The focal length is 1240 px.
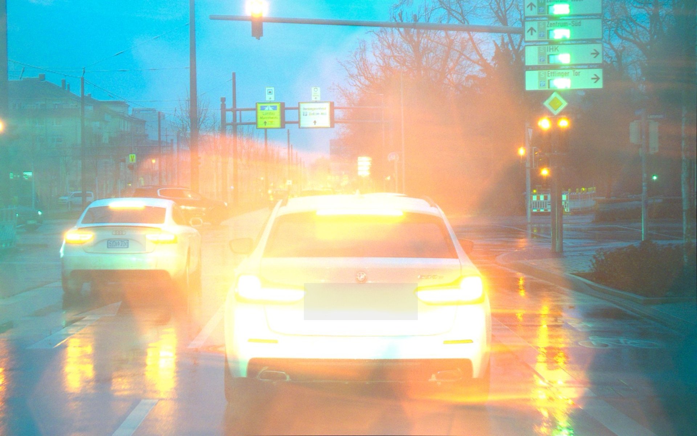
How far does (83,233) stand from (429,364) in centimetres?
1080

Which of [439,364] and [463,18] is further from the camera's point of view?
[463,18]

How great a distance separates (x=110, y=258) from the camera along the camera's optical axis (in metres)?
17.3

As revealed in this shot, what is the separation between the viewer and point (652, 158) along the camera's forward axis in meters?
28.3

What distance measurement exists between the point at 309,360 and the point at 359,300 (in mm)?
476

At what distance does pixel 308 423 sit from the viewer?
24.7ft

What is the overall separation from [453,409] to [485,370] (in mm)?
306

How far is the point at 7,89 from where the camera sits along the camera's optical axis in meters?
30.4

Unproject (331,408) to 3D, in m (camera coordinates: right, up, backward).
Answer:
(-0.09, -1.17, -7.53)

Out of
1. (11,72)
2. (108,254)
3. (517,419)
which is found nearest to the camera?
(517,419)

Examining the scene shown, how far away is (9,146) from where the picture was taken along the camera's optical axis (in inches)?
1187

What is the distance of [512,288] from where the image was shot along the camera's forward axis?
761cm

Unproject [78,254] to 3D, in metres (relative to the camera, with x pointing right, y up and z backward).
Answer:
(-3.75, -0.56, -17.42)

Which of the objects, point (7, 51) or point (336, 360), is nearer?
point (336, 360)

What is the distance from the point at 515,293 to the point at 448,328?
467 millimetres

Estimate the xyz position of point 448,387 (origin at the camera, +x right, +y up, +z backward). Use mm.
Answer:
(626, -1052, -7587)

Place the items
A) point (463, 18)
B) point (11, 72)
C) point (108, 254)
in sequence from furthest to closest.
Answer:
point (11, 72) → point (463, 18) → point (108, 254)

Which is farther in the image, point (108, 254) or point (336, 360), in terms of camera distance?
point (108, 254)

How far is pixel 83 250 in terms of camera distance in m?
17.4

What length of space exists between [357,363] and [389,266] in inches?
24.3

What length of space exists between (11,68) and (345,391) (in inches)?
976

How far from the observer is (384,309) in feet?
24.9

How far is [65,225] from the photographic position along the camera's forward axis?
17.4m
